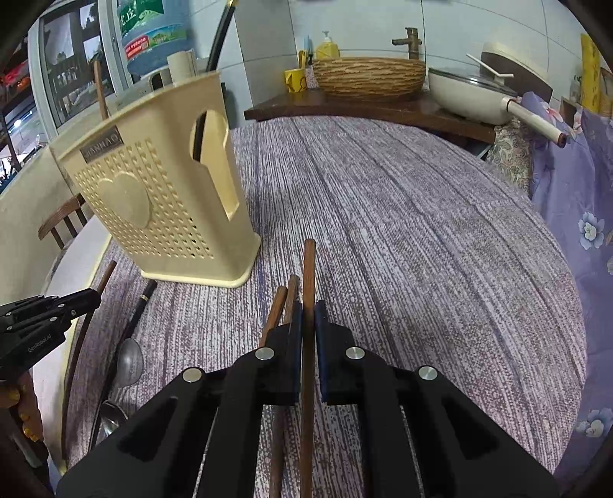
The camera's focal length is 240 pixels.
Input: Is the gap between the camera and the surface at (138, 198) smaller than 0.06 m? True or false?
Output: false
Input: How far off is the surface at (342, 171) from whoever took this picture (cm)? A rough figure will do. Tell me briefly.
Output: The surface at (342, 171) lies at roughly 29 cm from the camera.
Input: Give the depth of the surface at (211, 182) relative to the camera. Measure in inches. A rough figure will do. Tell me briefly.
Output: In this image, the depth of the surface at (211, 182) is roughly 5 in.
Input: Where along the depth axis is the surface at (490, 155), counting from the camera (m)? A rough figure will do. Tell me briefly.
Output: The surface at (490, 155) sits 0.45 m from the camera.
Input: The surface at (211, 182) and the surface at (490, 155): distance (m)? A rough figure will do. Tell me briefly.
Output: The distance of the surface at (211, 182) from the surface at (490, 155) is about 0.67 m.
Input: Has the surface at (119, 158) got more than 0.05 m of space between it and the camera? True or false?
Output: true
